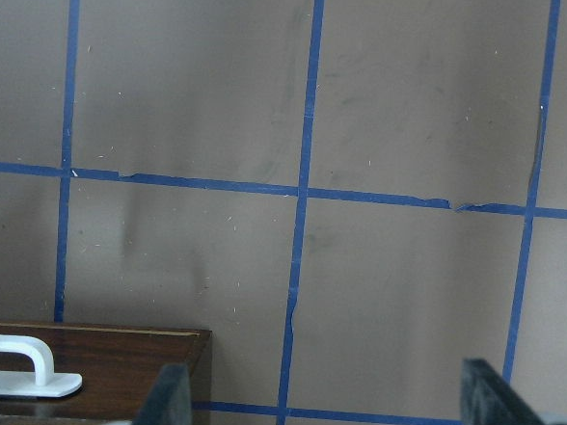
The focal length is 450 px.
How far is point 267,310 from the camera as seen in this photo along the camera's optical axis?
0.47 metres

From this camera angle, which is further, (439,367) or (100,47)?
(439,367)

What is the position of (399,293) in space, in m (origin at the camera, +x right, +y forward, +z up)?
(0.123, 0.473, -0.086)

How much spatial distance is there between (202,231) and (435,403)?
311 millimetres

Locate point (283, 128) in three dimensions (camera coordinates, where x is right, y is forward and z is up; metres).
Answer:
(0.001, 0.455, 0.085)

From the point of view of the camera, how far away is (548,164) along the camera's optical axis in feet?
1.50

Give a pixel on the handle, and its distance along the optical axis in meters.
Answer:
(16, 343), 0.348 meters

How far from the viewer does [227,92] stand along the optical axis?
451 mm

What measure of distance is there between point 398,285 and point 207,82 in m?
0.29

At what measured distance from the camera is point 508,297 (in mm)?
473

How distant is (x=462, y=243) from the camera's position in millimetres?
467

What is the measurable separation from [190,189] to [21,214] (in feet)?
0.58

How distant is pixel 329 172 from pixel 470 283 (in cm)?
19.0

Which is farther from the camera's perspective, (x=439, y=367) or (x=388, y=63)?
(x=439, y=367)

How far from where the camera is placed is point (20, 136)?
0.46 metres

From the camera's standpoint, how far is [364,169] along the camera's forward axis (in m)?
0.46

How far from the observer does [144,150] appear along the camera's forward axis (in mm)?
458
